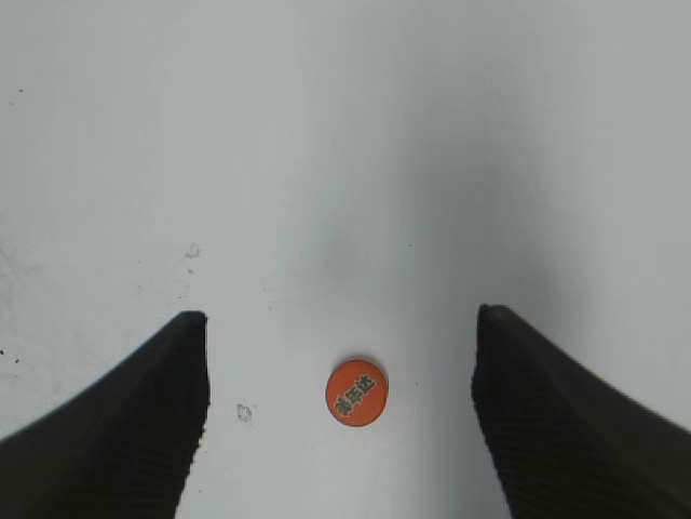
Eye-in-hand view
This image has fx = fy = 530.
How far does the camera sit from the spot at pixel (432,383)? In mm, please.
251
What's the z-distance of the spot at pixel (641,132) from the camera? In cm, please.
25.3
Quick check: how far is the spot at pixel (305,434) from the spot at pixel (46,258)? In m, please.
0.161
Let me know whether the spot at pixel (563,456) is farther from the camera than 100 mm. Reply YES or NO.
NO
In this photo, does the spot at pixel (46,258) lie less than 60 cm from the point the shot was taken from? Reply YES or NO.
YES
